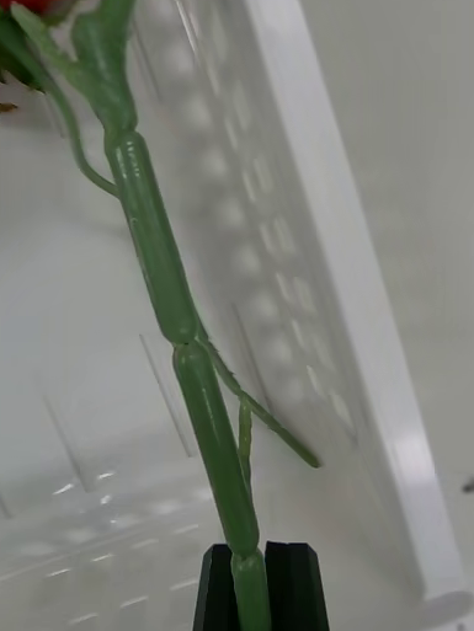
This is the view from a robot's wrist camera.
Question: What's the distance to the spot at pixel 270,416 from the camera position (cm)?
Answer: Approx. 26.4 cm

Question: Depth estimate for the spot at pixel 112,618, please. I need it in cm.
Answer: Approx. 23.2 cm

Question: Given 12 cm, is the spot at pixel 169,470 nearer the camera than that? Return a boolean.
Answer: False

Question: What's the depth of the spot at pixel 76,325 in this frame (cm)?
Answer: Approx. 25.6 cm

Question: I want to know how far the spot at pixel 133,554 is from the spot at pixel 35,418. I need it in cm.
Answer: Approx. 9.3 cm

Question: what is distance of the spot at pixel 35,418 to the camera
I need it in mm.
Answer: Approx. 265 mm

